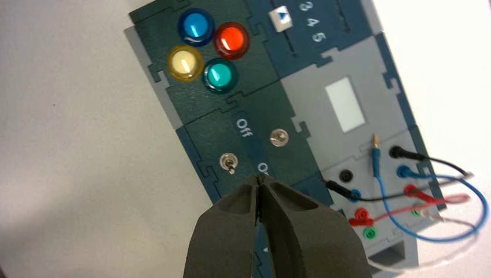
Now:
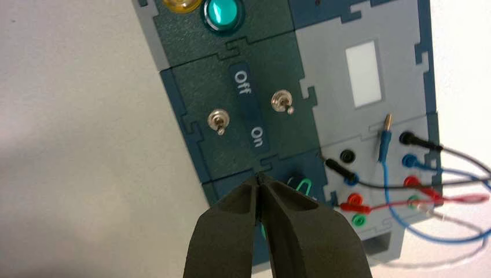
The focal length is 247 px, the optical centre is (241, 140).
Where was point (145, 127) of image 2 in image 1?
[165, 175]
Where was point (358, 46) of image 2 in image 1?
[335, 83]
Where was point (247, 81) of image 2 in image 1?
[248, 126]
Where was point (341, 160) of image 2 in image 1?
[341, 180]
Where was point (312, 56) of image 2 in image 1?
[298, 97]
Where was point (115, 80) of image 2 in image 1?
[137, 139]
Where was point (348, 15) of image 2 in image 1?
[321, 61]
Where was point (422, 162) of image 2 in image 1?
[416, 171]
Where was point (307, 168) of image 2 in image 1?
[312, 192]
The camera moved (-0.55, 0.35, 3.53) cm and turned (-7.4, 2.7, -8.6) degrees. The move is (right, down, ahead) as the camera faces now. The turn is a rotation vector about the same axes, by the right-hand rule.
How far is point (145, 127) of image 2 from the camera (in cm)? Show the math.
In image 1: (165, 175)
Lens distortion: small
Without the rotation = (165, 175) rotated by (7.4, -2.7, 8.6) degrees = (151, 131)
Parallax in x = 151 − 145 = 6 px, too small to triangulate
Depth by eye ≈ 28.2 cm
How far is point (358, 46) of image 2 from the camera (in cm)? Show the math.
In image 1: (335, 83)
Lens distortion: small
Without the rotation = (335, 83) rotated by (7.4, -2.7, 8.6) degrees = (335, 64)
Parallax in x = 335 − 358 = -23 px
Pixels from centre = 335 − 241 = 94 px
Depth = (focal length × move right − pixels from centre × move ahead) / parallax = (247 × (-0.55) − 94 × 3.53) / (-23) = (-135.85 − 331.82) / (-23) = -467.67 / (-23) = 20.3 cm
